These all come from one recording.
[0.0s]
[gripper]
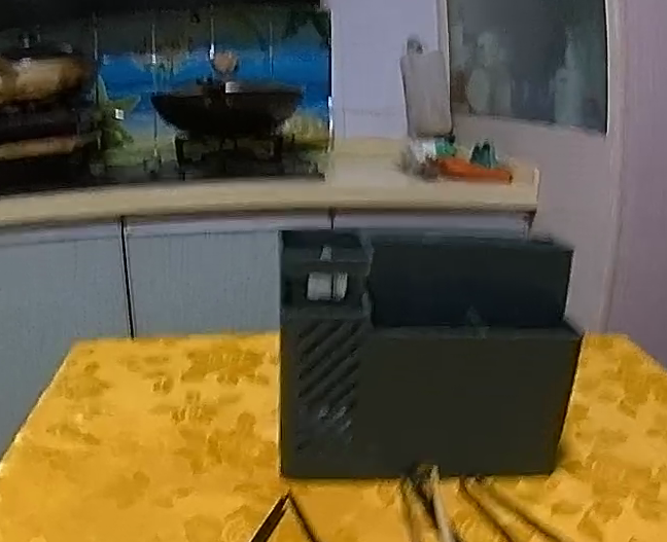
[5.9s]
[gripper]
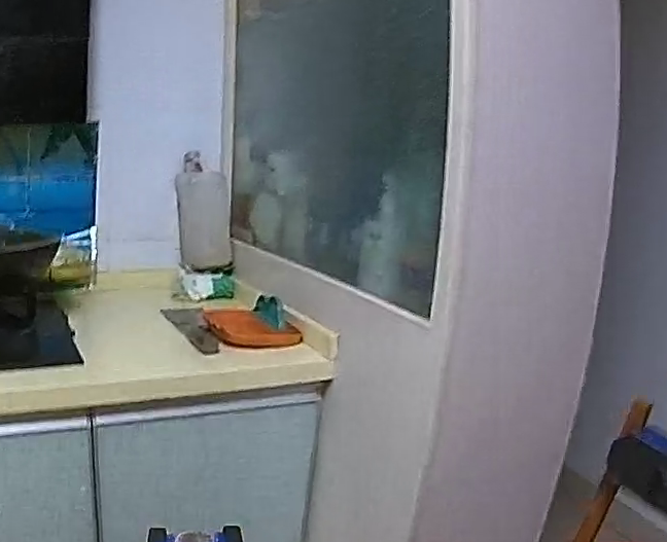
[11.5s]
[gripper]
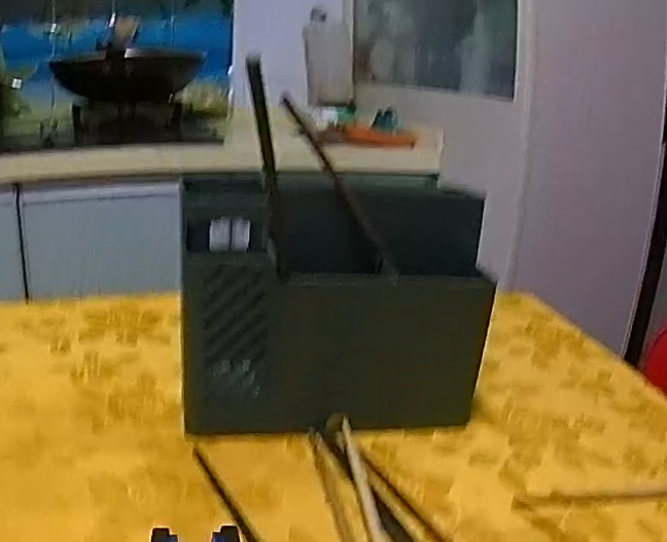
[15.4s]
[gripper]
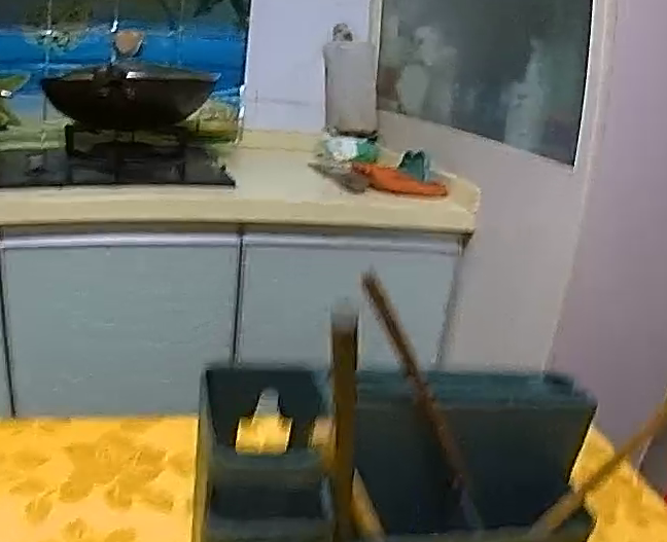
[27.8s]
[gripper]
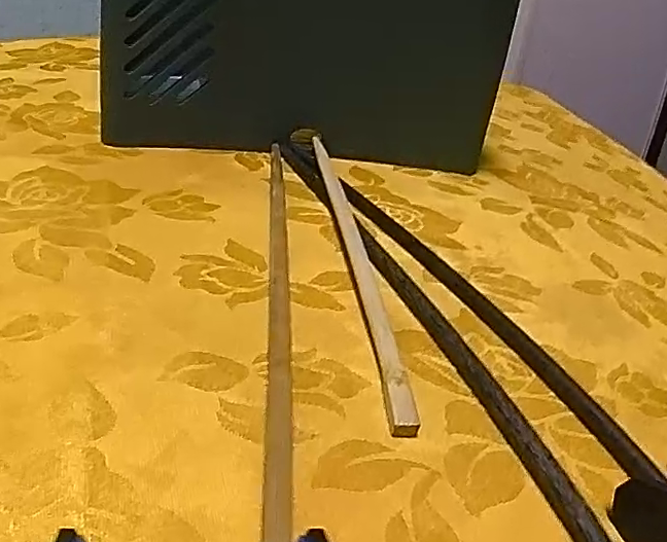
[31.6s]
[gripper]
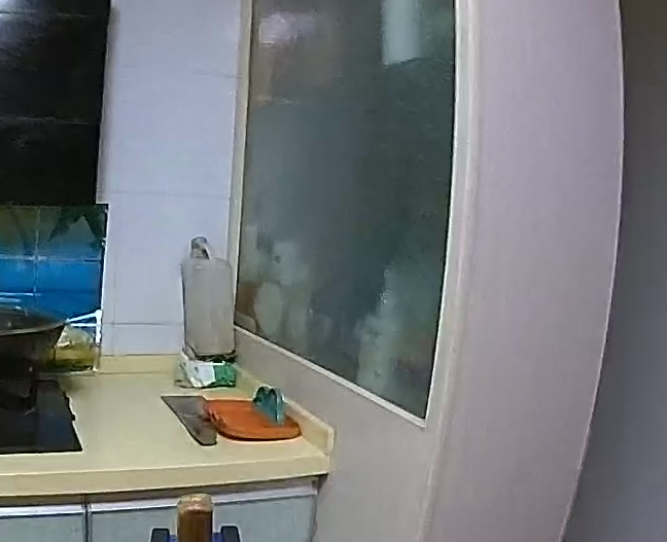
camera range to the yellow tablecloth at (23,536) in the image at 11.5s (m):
0.3
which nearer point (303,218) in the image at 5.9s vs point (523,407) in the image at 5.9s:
point (523,407) in the image at 5.9s
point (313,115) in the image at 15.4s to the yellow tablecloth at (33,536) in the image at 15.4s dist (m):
1.3
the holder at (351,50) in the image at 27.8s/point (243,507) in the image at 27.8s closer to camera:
point (243,507) in the image at 27.8s
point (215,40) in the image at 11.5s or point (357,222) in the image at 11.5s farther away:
point (215,40) in the image at 11.5s
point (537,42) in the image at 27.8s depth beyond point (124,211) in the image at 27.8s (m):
0.6
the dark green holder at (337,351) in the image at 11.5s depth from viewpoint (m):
0.4
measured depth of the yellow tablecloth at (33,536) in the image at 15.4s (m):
0.4
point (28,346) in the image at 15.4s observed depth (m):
0.9
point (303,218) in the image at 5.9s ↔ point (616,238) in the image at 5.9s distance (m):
1.4
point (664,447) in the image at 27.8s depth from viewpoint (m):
0.2
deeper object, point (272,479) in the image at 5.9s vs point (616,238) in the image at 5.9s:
point (616,238) in the image at 5.9s
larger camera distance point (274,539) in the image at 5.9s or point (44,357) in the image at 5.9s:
point (274,539) in the image at 5.9s
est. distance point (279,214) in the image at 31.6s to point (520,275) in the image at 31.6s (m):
0.6
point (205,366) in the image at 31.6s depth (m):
1.3
